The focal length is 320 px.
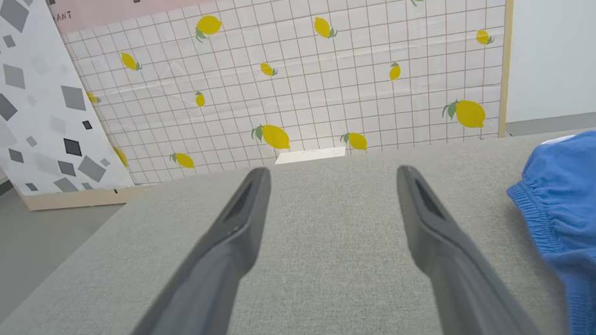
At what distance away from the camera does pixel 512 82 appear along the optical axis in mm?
987

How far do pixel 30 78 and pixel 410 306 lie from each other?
4.395 feet

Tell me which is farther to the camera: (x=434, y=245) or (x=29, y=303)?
(x=29, y=303)

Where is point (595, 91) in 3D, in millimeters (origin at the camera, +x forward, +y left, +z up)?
(956, -969, 249)

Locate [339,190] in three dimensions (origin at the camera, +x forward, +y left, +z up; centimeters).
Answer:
(39.2, -5.0, -2.7)

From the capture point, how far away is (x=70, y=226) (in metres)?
1.238

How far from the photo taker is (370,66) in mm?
888

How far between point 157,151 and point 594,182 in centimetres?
116.5

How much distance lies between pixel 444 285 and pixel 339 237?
0.760 ft

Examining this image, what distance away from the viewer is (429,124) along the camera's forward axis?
939 millimetres

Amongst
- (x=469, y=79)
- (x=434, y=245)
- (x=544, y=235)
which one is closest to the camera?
(x=434, y=245)

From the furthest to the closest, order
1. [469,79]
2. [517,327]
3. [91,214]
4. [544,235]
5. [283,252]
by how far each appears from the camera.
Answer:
1. [91,214]
2. [469,79]
3. [283,252]
4. [544,235]
5. [517,327]

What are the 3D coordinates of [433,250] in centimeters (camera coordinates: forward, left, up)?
(9.5, -4.0, -2.5)

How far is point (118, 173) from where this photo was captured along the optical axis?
122.4cm

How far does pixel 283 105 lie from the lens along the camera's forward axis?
98.6cm

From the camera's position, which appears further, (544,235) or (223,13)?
(223,13)

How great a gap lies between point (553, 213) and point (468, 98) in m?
0.743

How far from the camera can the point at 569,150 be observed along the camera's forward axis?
271 millimetres

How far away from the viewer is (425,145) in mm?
968

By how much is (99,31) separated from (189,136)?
0.398 m

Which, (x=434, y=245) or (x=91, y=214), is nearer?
(x=434, y=245)

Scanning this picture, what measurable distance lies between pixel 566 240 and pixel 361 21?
2.476 feet

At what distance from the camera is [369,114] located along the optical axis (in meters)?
0.957
